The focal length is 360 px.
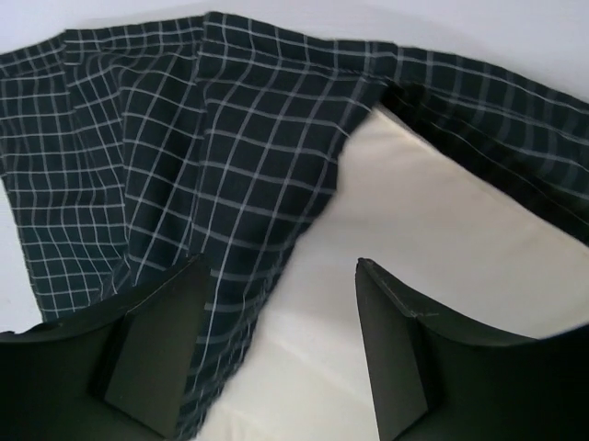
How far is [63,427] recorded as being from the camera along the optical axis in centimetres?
6.1

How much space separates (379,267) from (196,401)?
0.16 metres

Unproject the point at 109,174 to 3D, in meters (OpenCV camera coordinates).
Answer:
(-0.140, -0.039, 0.264)

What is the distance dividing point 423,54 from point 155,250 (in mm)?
180

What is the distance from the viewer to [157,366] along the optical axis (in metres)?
0.10

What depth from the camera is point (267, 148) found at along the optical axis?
0.17 m

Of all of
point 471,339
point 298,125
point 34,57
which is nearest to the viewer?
point 471,339

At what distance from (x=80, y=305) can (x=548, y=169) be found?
35.5 centimetres

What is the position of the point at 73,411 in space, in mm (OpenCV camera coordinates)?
(-40, 33, 62)

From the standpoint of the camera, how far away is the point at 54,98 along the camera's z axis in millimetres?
271

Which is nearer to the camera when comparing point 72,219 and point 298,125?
point 298,125

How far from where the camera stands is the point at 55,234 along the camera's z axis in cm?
28.8

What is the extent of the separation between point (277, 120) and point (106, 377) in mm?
135

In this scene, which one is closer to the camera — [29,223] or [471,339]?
[471,339]

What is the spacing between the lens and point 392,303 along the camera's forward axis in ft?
0.30

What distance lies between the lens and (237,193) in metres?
0.17

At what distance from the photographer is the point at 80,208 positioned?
0.28 m

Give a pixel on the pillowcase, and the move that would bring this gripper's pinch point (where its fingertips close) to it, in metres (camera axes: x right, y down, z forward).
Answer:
(231, 138), offset (-0.026, -0.060, 0.025)
